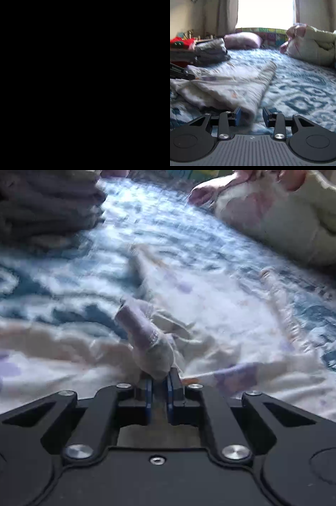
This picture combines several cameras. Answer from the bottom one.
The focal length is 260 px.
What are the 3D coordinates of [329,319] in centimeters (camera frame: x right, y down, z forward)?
(28.8, -2.7, 41.0)

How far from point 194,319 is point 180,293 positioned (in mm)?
59

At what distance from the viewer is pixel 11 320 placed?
0.189 m

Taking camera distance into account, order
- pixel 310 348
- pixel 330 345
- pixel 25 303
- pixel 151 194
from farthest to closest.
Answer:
1. pixel 151 194
2. pixel 330 345
3. pixel 310 348
4. pixel 25 303

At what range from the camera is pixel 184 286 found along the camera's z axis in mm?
305

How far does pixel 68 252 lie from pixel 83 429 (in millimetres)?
309

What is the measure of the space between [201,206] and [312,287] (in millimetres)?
486

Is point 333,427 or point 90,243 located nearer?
point 333,427

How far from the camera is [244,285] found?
38.4cm

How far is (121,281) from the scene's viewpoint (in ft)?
0.995

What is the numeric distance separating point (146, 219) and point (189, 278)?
10.77 inches

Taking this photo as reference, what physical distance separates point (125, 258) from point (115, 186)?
572 millimetres

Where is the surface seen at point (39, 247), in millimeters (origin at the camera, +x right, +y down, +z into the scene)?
(-176, -122, 317)

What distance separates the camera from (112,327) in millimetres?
240

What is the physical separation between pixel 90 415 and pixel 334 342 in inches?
15.17

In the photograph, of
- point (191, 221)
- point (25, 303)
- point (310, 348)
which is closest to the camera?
point (25, 303)

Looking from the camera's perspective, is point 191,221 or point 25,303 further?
point 191,221

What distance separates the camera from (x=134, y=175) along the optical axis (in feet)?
3.395

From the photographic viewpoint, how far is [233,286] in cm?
36.1

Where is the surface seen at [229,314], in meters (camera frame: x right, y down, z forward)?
(0.071, -0.026, 0.297)

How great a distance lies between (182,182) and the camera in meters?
1.234

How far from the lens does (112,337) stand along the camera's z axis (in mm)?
226

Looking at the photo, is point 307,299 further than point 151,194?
No
